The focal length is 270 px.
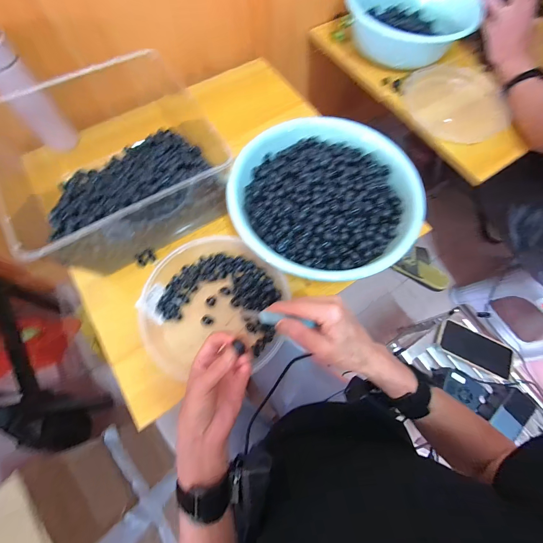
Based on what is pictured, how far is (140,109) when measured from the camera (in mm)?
613

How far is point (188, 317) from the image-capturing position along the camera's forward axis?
0.442 m

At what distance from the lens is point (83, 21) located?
483mm

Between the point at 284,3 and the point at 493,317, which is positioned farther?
the point at 493,317

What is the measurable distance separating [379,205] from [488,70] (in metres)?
0.563

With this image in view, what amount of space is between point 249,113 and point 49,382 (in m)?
0.991

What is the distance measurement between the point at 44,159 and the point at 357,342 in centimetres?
66.5

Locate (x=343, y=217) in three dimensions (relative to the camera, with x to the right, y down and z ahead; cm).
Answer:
(11.5, -8.6, 42.3)

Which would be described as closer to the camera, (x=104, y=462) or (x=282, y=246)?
(x=282, y=246)

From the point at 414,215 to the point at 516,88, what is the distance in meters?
0.501

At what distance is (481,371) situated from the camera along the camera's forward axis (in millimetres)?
613

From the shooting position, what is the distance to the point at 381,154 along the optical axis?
47.0 cm

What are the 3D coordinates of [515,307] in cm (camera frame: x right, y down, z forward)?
(96.5, 14.3, 105.4)

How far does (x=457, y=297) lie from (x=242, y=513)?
1.032 meters

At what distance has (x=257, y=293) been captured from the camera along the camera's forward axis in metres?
0.440

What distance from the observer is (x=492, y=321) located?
2.859 ft

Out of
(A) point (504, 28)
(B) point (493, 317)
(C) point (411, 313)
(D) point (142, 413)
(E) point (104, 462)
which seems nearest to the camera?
(D) point (142, 413)

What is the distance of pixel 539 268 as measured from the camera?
701 millimetres

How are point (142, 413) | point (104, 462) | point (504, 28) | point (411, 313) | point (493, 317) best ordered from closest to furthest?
point (142, 413), point (104, 462), point (504, 28), point (493, 317), point (411, 313)

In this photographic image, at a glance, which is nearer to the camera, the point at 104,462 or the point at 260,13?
the point at 104,462

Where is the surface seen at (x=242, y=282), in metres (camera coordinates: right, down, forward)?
(-0.050, 0.019, 0.454)

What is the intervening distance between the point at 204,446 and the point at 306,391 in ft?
0.843

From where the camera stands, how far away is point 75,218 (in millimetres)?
423
